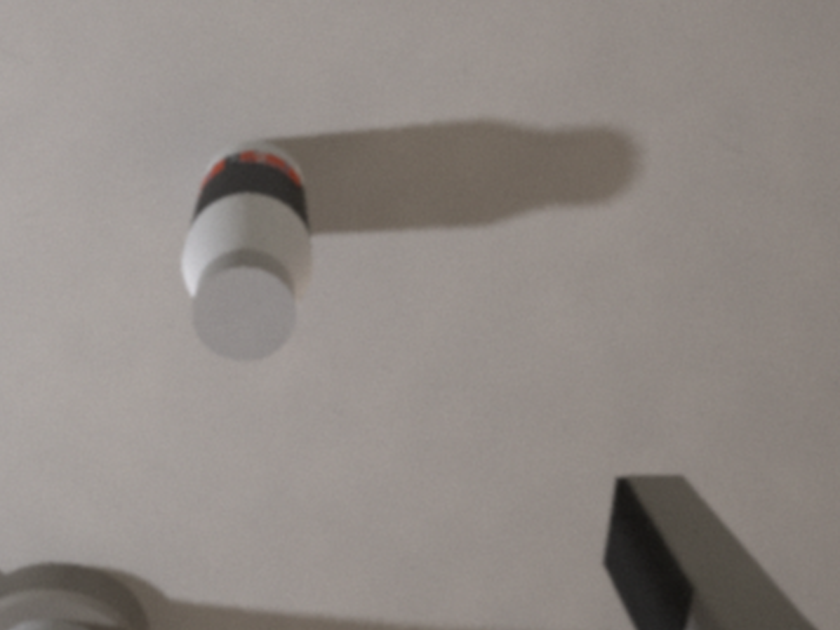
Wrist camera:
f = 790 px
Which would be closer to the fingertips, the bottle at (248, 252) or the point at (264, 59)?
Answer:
the bottle at (248, 252)
